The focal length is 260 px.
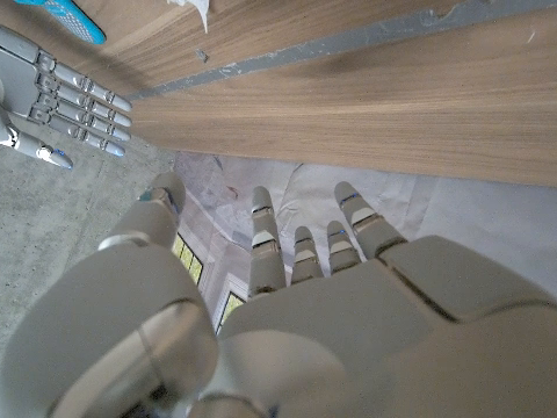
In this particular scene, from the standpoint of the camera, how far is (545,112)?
0.744 ft

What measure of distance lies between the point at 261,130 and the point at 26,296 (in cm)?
74.3

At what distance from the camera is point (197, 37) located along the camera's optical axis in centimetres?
27.4

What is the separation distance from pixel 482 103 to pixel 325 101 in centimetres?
14.6

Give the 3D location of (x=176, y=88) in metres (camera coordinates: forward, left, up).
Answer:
(0.404, 0.161, 0.174)

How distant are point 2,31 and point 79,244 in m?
0.59

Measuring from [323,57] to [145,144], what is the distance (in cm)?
79.9

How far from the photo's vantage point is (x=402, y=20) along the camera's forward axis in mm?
189

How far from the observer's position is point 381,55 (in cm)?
22.2

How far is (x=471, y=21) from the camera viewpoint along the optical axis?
0.17 meters

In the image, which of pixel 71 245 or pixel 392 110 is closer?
pixel 392 110

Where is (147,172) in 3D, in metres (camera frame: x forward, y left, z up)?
(0.880, 0.457, 0.117)

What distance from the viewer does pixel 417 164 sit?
388mm

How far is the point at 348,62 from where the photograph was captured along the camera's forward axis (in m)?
0.24

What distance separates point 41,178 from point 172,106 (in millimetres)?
471

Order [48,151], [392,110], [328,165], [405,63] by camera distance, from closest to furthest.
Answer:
[405,63]
[392,110]
[48,151]
[328,165]

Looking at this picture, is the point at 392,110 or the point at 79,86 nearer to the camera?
the point at 392,110

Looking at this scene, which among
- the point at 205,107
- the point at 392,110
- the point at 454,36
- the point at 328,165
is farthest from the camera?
the point at 328,165

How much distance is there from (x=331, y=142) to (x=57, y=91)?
0.39m

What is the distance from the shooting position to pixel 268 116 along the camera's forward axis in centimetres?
39.7

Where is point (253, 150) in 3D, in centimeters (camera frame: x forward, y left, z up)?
(57.7, 5.7, 12.0)

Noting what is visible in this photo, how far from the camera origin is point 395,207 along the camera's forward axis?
0.42 metres

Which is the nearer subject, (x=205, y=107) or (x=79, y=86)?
(x=79, y=86)
